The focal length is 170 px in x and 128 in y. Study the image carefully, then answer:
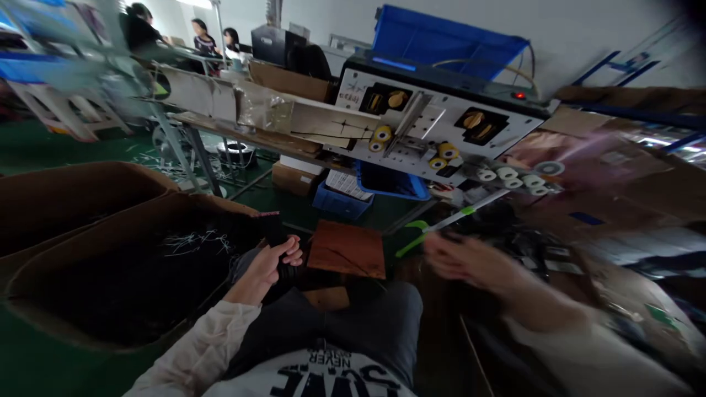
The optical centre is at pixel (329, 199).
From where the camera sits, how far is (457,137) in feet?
1.36

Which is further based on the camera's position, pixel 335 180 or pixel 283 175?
pixel 283 175

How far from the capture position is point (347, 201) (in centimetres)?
126.6

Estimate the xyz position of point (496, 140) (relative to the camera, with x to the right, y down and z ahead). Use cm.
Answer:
(38.5, -18.2, 39.9)

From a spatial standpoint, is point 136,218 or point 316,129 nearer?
point 316,129

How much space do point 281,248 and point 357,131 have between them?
41.8cm

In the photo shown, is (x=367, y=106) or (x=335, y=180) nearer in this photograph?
(x=367, y=106)

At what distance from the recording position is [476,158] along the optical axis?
0.43 meters

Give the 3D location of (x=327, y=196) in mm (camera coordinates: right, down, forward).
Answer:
(-19, -40, 1307)

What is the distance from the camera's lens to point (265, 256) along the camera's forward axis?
1.048ft

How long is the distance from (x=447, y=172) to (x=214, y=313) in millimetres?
655

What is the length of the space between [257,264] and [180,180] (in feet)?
5.18

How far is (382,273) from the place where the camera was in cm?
58.5

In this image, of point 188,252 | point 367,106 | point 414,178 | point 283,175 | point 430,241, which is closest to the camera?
point 430,241

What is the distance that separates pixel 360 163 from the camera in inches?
23.24

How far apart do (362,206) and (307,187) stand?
459mm

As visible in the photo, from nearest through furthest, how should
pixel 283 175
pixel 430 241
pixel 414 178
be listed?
pixel 430 241 → pixel 414 178 → pixel 283 175

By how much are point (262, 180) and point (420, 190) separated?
4.422 feet

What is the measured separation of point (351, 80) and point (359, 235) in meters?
0.60

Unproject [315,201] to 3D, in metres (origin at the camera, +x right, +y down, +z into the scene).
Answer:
(-0.117, 0.011, 1.353)

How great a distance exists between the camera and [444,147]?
1.275 feet

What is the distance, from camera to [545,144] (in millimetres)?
1793

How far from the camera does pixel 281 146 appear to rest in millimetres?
603
